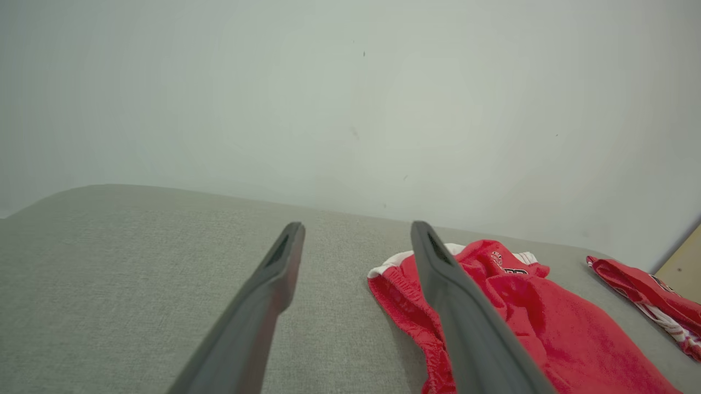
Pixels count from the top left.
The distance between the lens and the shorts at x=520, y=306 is 10.0 inches.
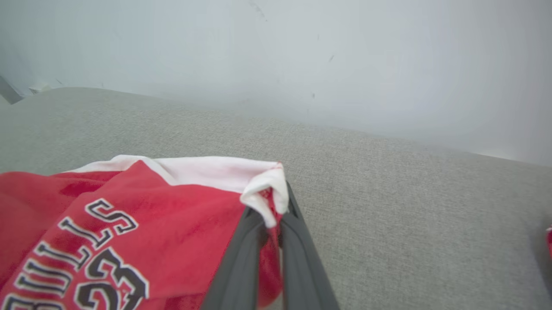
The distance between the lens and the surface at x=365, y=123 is 20.9 inches.
